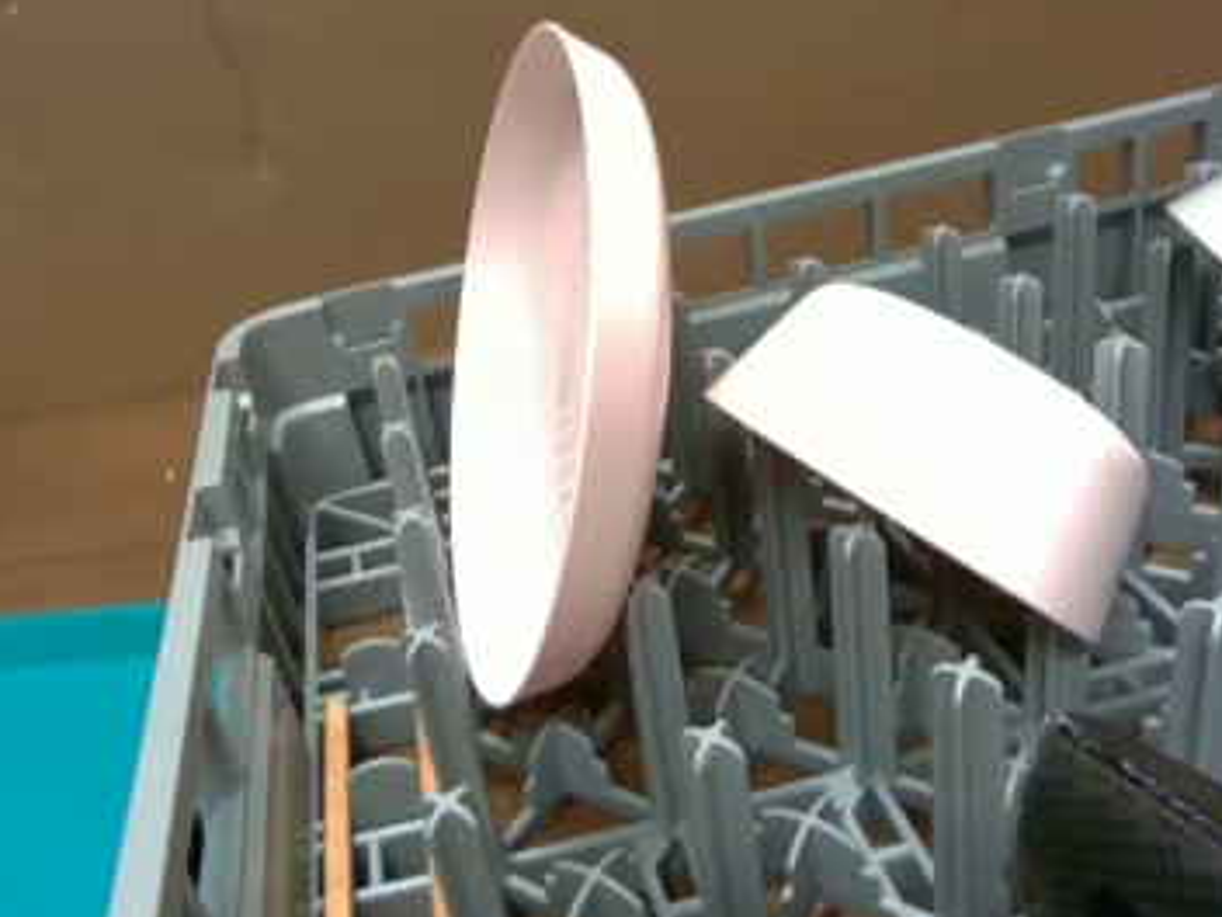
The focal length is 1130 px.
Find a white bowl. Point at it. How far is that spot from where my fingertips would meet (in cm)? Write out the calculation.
Where the fingertips would meet: at (477, 769), depth ≈ 9.5 cm
White bowl: at (553, 342), depth ≈ 36.9 cm
Ahead = object depth - fingertip depth = 36.9 - 9.5 = 27.4 cm
Right of the fingertips ≈ 2.4 cm
Down from the fingertips ≈ -3.9 cm
Total distance = √(ahead² + right² + down²) = √(27.4² + 2.4² + (-3.9)²) = 27.8 cm
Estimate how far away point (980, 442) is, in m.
0.260
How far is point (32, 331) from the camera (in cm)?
64.2
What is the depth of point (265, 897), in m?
0.251
